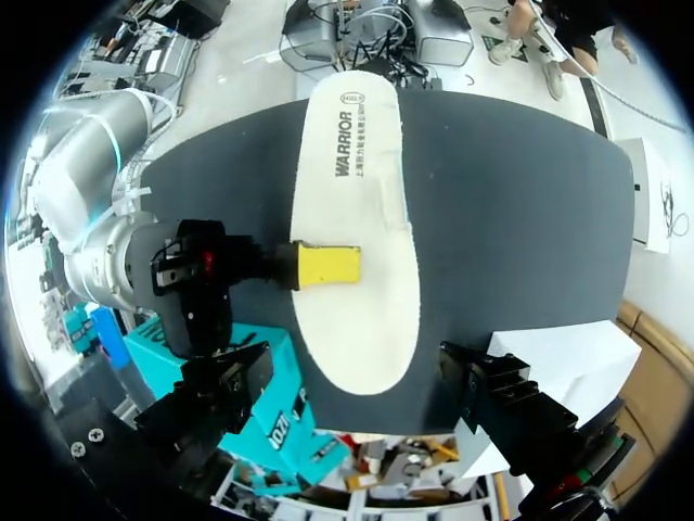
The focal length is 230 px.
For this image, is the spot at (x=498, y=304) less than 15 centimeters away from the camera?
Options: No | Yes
No
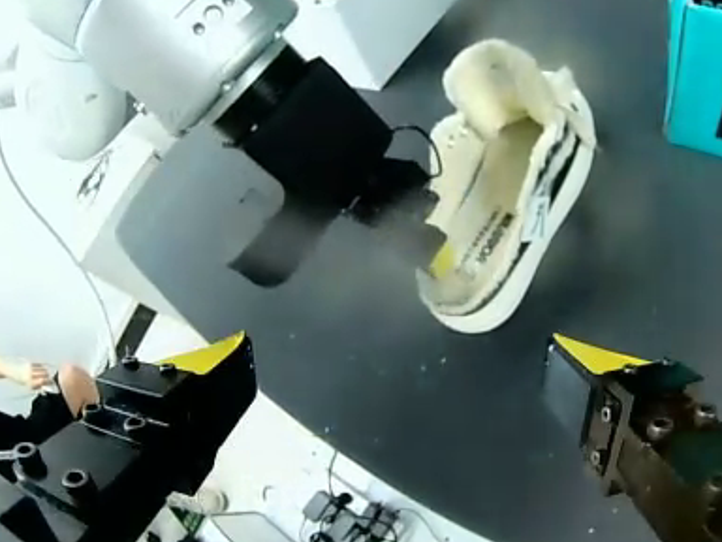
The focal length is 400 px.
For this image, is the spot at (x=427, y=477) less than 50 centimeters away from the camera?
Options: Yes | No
Yes
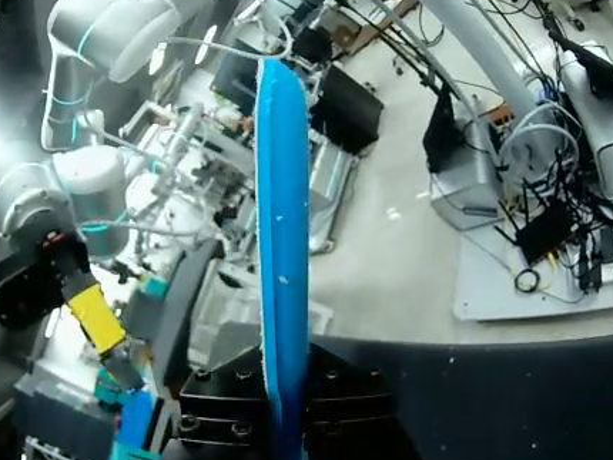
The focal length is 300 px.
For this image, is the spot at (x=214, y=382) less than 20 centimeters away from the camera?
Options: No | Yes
Yes
